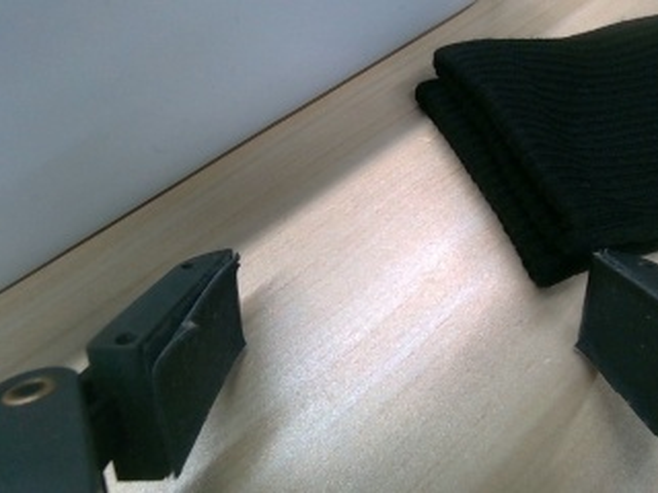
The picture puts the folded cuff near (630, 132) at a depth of 10.6 cm.
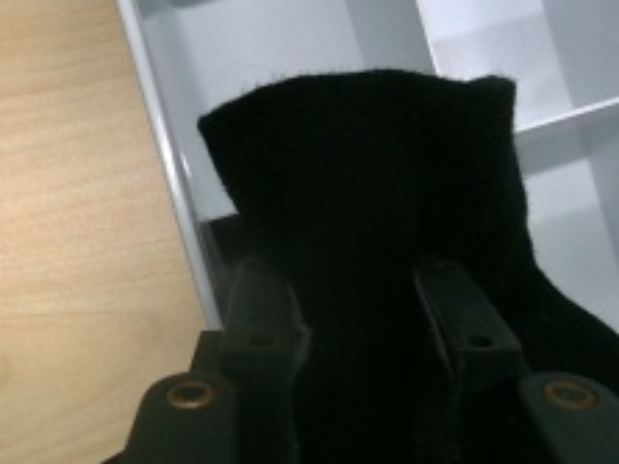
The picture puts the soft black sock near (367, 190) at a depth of 9.1 cm.
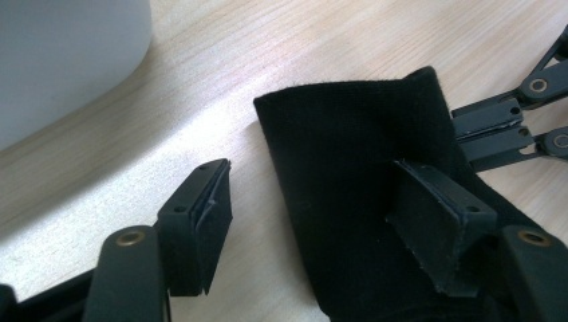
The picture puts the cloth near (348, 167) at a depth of 10.8 cm.
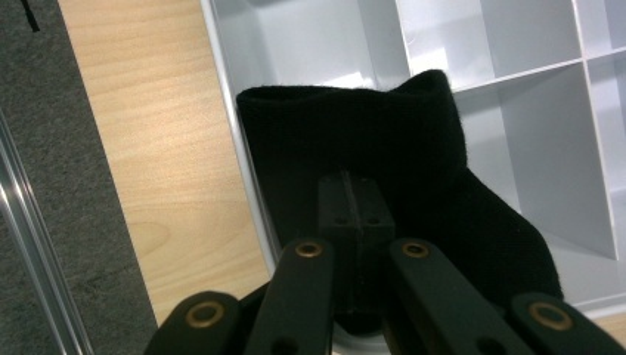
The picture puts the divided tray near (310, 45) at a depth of 16.9 cm.
